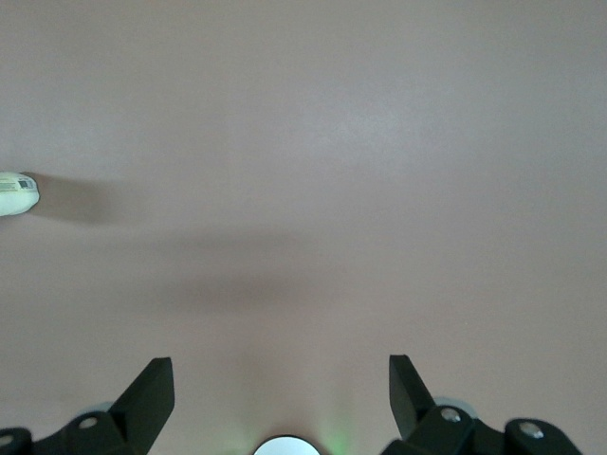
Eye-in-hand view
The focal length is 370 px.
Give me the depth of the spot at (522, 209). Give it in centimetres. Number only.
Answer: 64.2
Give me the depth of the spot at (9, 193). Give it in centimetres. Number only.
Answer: 59.9
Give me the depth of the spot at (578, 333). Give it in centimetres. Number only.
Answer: 67.7
